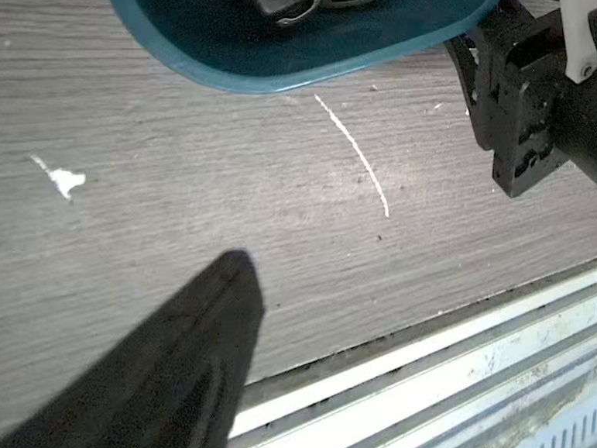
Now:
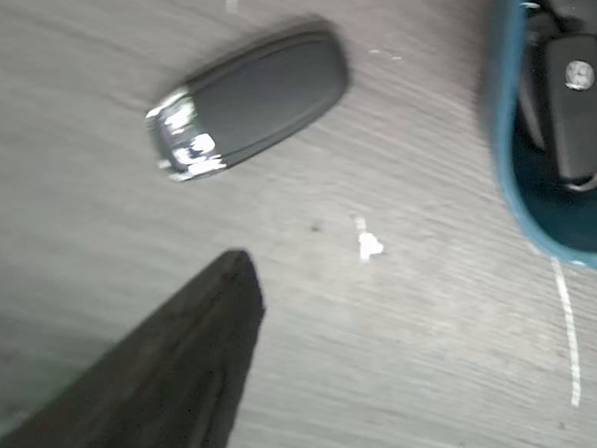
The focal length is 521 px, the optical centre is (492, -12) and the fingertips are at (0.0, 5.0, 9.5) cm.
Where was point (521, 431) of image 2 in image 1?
[339, 262]
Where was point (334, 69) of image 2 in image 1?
out of view
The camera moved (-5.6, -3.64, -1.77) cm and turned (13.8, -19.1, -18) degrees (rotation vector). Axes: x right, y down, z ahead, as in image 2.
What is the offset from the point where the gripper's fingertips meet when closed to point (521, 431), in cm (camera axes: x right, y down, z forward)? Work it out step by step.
Match in image 1: (339, 262)
Lens distortion: small
Corrected for the turn = (339, 262) rotated by (-13.8, 19.1, 18) degrees = (402, 376)
Shift in x = 402 - 521 = -119 px
Pixels from centre = 402 - 492 = -90 px
Depth = (focal length * move right - pixels from centre * move ahead) / shift = (521 * (-5.6) - (-90) * (-1.77)) / (-119) = (-2917.6 - 159.3) / (-119) = -3076.9 / (-119) = 25.9 cm
Right of the camera ≈ 1.4 cm
Down from the camera ≈ 20.7 cm
From the fingertips = (right, down, depth) - fingertips = (1.4, 20.7, 25.9) - (0.0, 5.0, 9.5) = (1.4, 15.7, 16.4) cm
Between the fingers? no
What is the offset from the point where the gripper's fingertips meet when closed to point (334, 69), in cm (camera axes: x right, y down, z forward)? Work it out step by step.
Match in image 1: out of view, so can't triangulate
Estimated depth ≈ 23.0 cm
Right of the camera ≈ -7.0 cm
Down from the camera ≈ 3.4 cm
From the fingertips = (right, down, depth) - fingertips = (-7.0, 3.4, 23.0) - (0.0, 5.0, 9.5) = (-7.0, -1.6, 13.5) cm
Between the fingers? no
